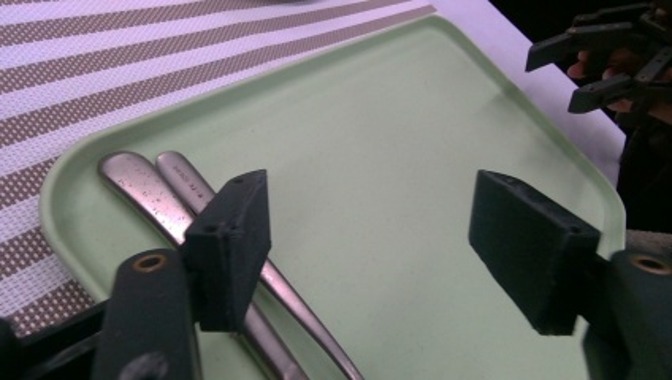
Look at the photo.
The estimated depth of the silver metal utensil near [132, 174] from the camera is 13 cm.
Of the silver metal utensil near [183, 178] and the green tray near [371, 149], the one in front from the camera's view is the silver metal utensil.
